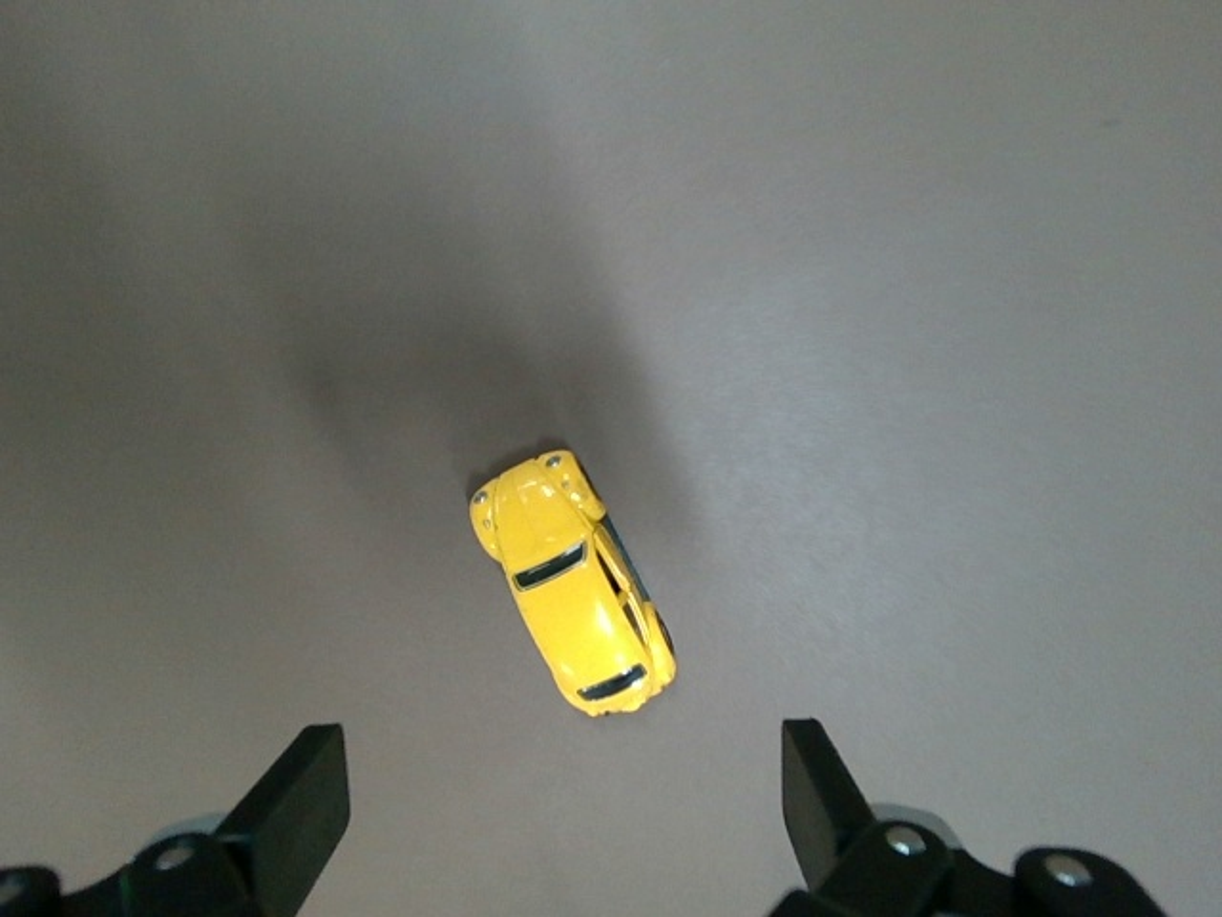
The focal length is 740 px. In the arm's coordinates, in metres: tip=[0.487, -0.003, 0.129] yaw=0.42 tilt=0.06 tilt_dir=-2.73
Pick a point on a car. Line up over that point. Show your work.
Car: pixel (573, 583)
Where the gripper would land: (597, 599)
Gap right in the image ≈ -0.008 m
Gap up in the image ≈ 0.006 m
Image right, in the arm's axes = (cos(yaw), sin(yaw)) = (cos(0.42), sin(0.42)) = (0.913, 0.408)
Image up, in the arm's axes = (-sin(yaw), cos(yaw)) = (-0.408, 0.913)
Move = gap right × image right + gap up × image up = -0.008 × (0.913, 0.408) + 0.006 × (-0.408, 0.913) = (-0.010, 0.002) m
Target = tip + move = (0.487, -0.003) + (-0.010, 0.002) = (0.477, -0.001) m
Length of the move = √((-0.010)² + 0.002²) = 0.010 m
Already lined up (within 0.02 m)? 0.010 < 0.02, so yes
